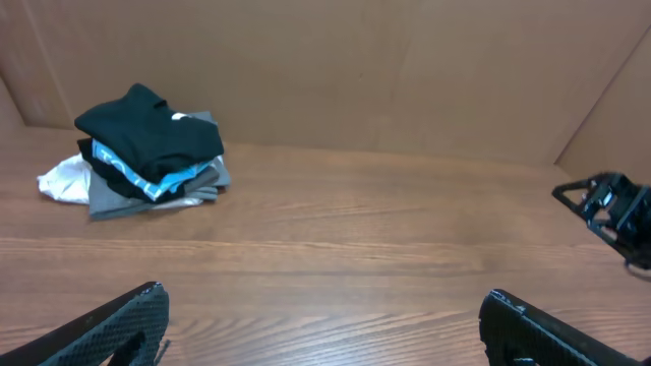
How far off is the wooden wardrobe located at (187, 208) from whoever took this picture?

This photo doesn't show any wooden wardrobe.

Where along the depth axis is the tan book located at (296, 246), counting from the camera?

I can't answer that: there isn't a tan book in the photo.

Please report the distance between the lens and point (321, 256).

64.9 centimeters.

